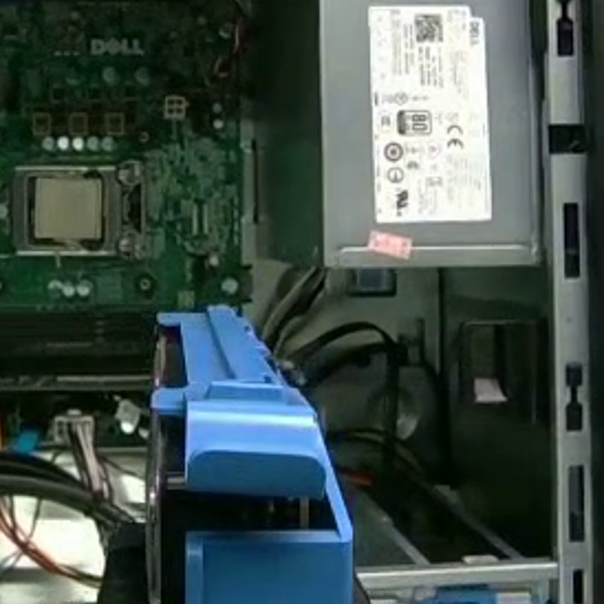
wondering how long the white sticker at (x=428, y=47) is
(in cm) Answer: 7.7
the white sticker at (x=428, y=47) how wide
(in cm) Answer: 4.1
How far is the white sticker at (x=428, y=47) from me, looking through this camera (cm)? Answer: 31.2
